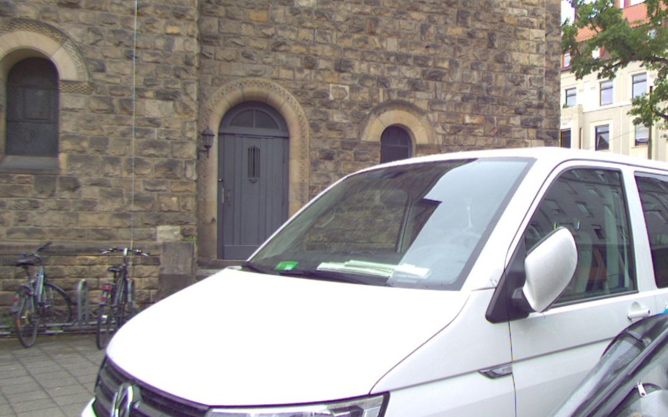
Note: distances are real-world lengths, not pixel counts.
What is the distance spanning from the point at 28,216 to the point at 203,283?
6962 mm

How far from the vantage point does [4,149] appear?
911cm

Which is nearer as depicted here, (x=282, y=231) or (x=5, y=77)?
(x=282, y=231)

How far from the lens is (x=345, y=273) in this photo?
7.57ft

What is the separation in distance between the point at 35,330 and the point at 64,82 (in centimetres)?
339

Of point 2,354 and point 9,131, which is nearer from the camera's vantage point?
point 2,354

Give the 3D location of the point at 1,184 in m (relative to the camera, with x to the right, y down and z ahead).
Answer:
(-4.57, -0.30, 8.72)

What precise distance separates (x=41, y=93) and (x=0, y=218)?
6.14 ft

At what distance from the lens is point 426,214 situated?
4.02 metres

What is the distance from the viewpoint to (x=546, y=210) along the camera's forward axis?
2298mm

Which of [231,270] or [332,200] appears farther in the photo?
[332,200]

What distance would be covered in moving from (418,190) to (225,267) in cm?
141

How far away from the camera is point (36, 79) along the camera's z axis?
30.4 ft

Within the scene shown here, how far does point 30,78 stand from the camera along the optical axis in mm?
9276

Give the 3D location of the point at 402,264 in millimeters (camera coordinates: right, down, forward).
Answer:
(280, 218, 2360)

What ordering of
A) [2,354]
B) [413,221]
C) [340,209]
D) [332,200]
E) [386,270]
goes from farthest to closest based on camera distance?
[2,354], [413,221], [332,200], [340,209], [386,270]

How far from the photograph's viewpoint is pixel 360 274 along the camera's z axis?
227 cm

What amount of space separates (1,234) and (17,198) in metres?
0.52

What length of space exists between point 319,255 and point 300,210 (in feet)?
1.81

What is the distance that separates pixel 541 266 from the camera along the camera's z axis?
124 inches

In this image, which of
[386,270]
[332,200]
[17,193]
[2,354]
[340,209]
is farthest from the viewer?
[17,193]

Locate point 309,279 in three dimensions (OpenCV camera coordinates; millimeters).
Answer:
(-87, 268, 2306)

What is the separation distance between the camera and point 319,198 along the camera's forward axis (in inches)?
137
